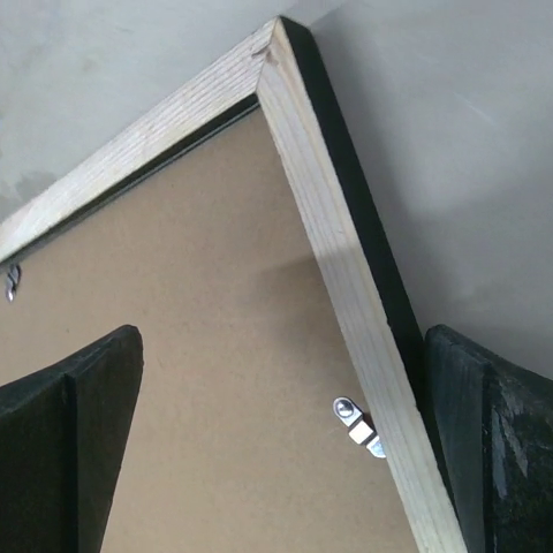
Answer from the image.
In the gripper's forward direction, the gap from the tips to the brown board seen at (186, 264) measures 4.6 cm.
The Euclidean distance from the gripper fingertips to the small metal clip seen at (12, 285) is 18.4 cm.
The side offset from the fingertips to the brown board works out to 3.8 cm left.
